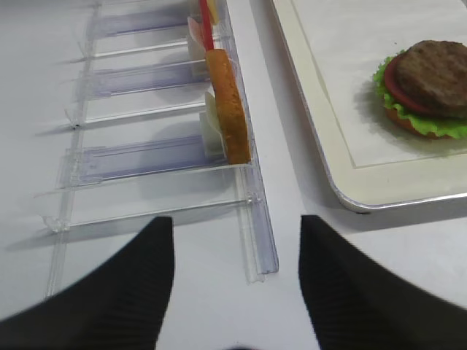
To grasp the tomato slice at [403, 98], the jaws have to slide right.
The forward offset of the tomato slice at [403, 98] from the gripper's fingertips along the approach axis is 216 millimeters.
